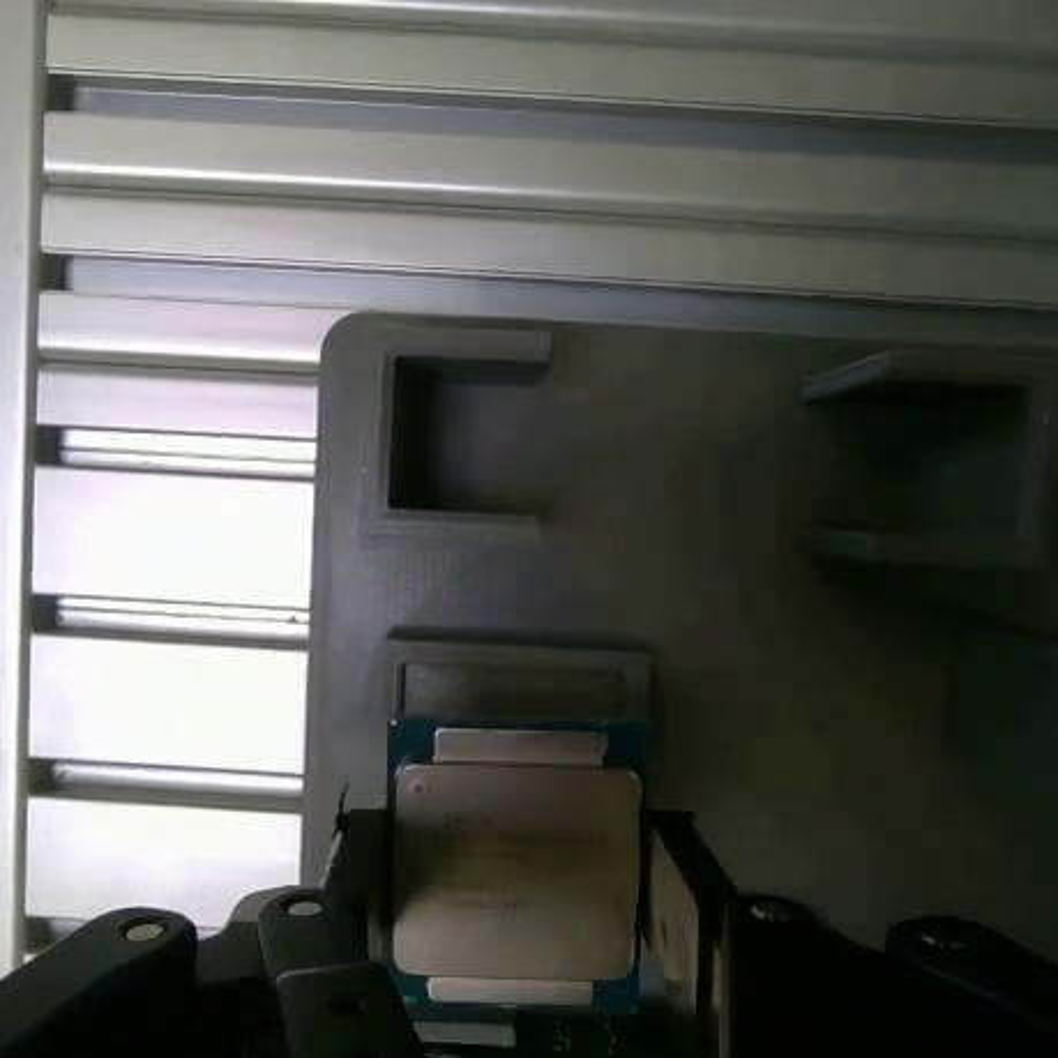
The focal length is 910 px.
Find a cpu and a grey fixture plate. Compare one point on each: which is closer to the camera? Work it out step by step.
Cpu: at (517, 865), depth ≈ 15.6 cm
Grey fixture plate: at (743, 600), depth ≈ 20.5 cm
Compare the depths: 15.6 < 20.5
Closer to the camera: cpu
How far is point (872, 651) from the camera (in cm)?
20.5
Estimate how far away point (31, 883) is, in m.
0.220
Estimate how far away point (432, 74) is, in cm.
20.3
